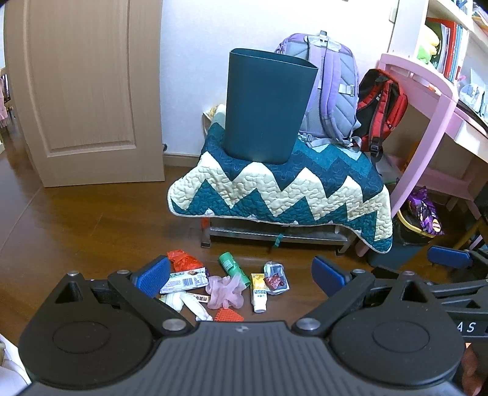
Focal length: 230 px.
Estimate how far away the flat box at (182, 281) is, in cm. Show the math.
Physical size ≈ 6.4 cm
Edges: (181, 271), (184, 291)
Size in the image = √((184 - 181)² + (291 - 271)²) = 20 px
Distance from the camera = focal length × physical size / size in the image = 230 × 6.4 / 20 = 73.6 cm
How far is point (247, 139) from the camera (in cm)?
58.6
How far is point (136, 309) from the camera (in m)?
0.065
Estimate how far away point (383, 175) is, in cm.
89.1
